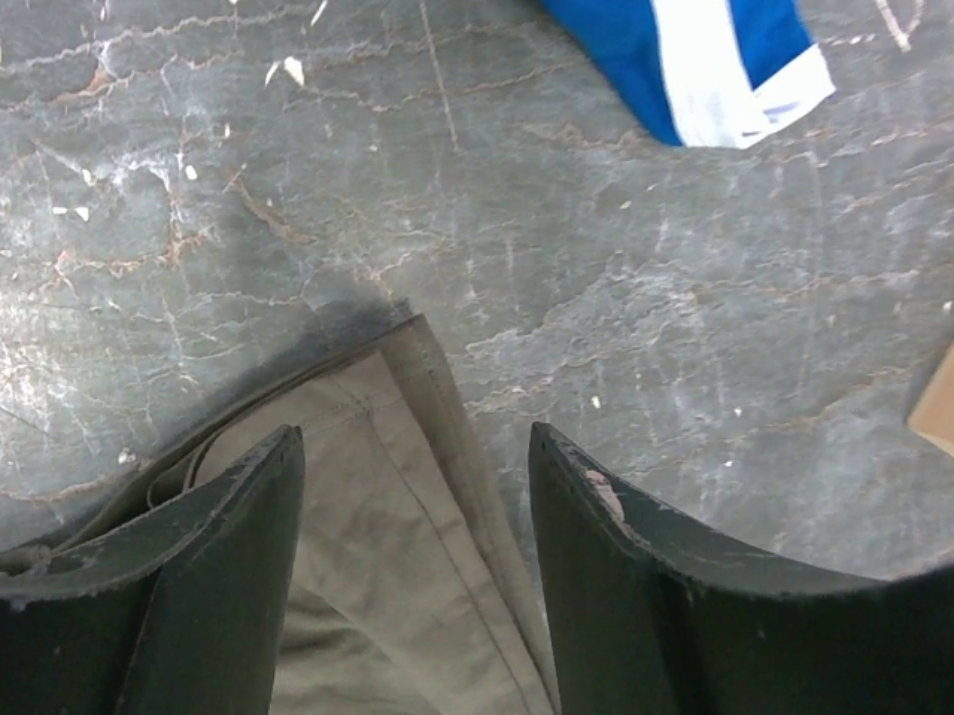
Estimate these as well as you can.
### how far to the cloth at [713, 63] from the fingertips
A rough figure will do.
approximately 0.15 m

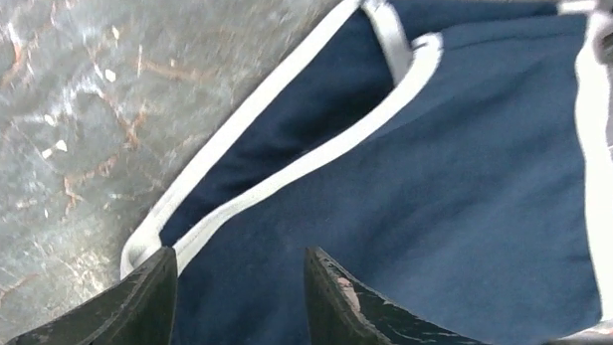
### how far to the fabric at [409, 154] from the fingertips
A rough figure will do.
approximately 0.08 m

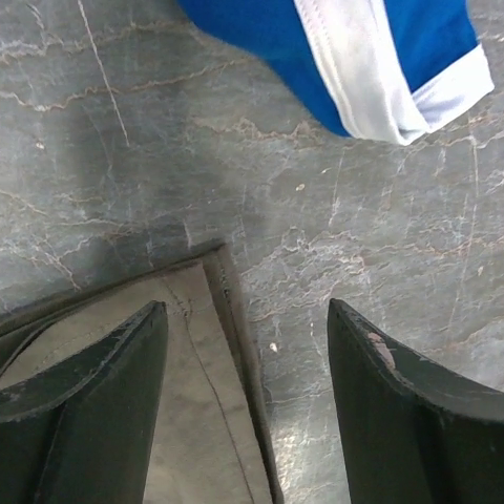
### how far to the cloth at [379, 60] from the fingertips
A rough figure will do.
approximately 0.09 m

